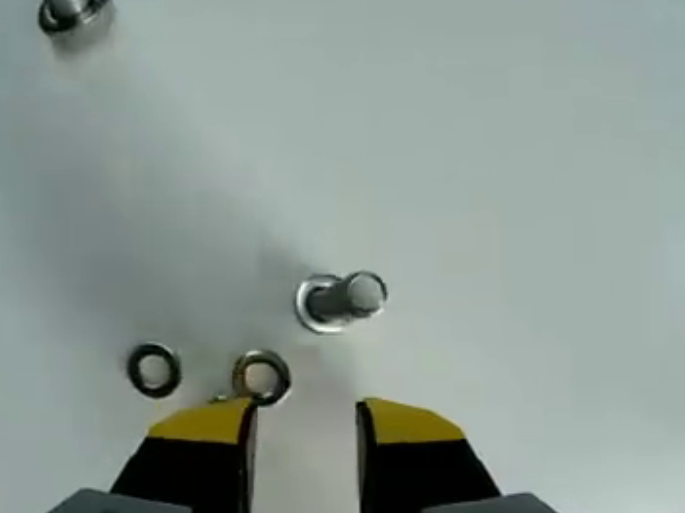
What's the camera's distance to the white table near x=512, y=45? (Unit: centimeters)
Around 17.5 cm
Work out how far the point at x=127, y=430 is from the camera's viewpoint. (Unit: centimeters)
Around 11.7 cm
I'd like the distance from the camera to the point at x=151, y=121. (Unit: centimeters)
Around 13.5 cm
How far from the camera would you say the point at x=453, y=410 is? (Unit: centimeters)
Around 13.9 cm
So how far away from us is the point at x=241, y=196 in this picture? (Unit: centimeters)
Around 13.7 cm
Along the viewing direction, how far away is the point at x=159, y=418? (Unit: centimeters)
Around 12.0 cm
